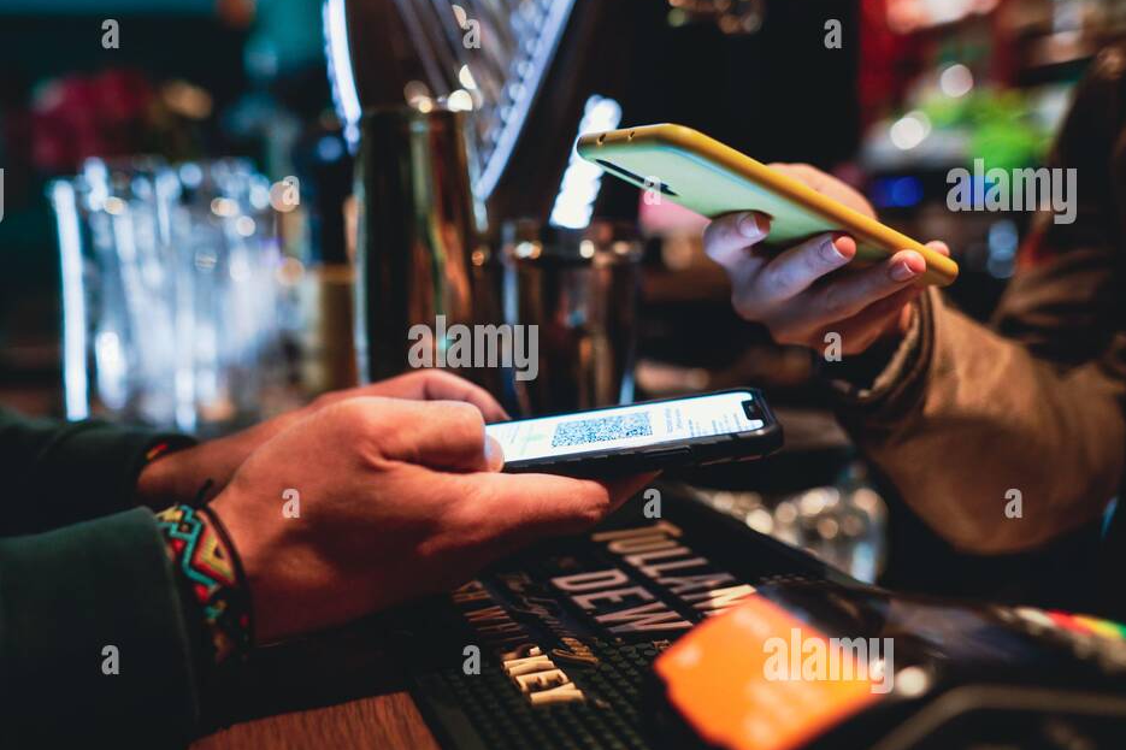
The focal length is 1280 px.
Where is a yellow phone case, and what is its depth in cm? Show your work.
Location: (743, 188)
Edge pixels: (587, 135), (956, 270)
Size in the image = √((956 - 587)² + (270 - 135)²) = 393 px
Physical size ≈ 15.0 cm
Depth = focal length · physical size / size in the image = 1280 · 15.0 / 393 = 48.9 cm
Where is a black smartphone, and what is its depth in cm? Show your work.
Location: (643, 436)
Edge pixels: (502, 448), (780, 426)
Size in the image = √((780 - 502)² + (448 - 426)²) = 279 px
Physical size ≈ 10.6 cm
Depth = focal length · physical size / size in the image = 1280 · 10.6 / 279 = 48.6 cm
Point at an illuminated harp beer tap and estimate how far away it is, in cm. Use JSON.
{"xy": [490, 0], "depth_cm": 78.6}
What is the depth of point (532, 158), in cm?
77.9
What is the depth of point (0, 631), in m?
0.402
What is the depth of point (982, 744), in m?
0.335
